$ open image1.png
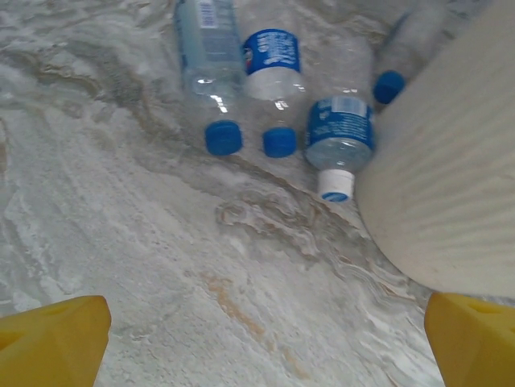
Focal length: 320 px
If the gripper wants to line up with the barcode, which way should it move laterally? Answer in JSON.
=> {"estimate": "right"}
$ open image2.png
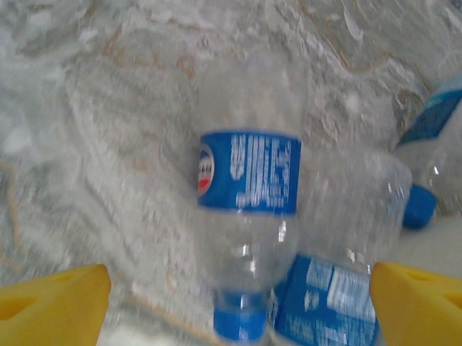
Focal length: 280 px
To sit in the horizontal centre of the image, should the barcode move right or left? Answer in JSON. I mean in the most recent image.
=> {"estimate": "left"}
